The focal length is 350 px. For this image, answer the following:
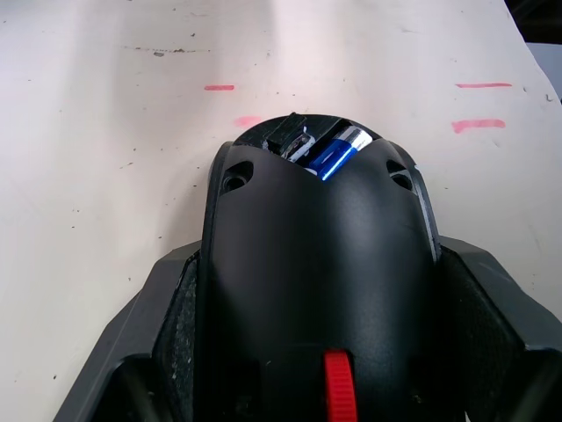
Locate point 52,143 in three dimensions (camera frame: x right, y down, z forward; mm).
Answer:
(-79, -24, 118)

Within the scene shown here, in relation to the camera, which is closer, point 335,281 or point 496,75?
point 335,281

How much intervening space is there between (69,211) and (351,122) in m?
0.090

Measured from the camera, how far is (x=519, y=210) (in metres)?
0.111

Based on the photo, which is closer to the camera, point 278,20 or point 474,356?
point 474,356

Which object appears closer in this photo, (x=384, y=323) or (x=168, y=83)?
(x=384, y=323)

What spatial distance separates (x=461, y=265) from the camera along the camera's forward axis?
75 millimetres

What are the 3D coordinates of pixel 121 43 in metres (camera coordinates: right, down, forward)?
(-0.067, -0.071, 0.142)

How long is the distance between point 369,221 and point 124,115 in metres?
0.097

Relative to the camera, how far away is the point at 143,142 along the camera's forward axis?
4.74 inches

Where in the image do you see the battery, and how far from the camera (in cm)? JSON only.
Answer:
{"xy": [337, 150], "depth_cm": 9.3}

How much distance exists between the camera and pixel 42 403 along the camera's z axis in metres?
0.081

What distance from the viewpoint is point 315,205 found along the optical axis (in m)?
0.084

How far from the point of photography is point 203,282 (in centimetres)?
7.9

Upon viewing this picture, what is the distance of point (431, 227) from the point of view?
0.090m

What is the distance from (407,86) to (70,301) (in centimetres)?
13.7

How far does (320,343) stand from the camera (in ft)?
0.230
